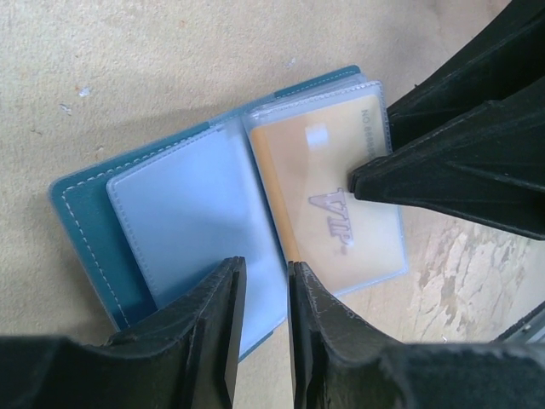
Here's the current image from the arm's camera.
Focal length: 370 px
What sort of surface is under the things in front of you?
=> A worn, speckled beige surface
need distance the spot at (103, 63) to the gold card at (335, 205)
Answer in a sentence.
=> The actual distance between the spot at (103, 63) and the gold card at (335, 205) is close to 10.2 cm.
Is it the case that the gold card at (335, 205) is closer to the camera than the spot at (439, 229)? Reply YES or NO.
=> YES.
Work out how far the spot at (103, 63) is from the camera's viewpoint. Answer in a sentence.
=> The camera sees the spot at (103, 63) at a depth of 12.3 cm.
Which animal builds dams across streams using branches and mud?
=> The beaver
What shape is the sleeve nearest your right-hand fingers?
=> It is a flat rectangle.
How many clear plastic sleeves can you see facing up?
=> Two
